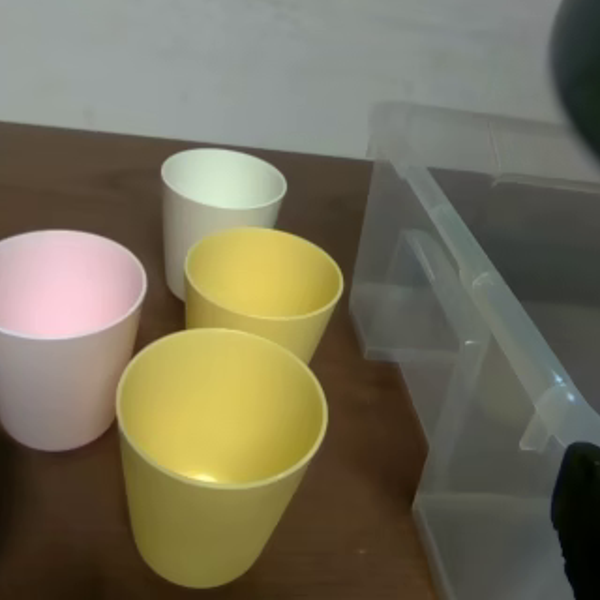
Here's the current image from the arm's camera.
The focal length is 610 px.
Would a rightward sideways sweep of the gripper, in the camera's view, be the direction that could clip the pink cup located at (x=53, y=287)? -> no
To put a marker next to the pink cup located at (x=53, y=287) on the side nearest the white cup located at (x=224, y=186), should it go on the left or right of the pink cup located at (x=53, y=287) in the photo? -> right
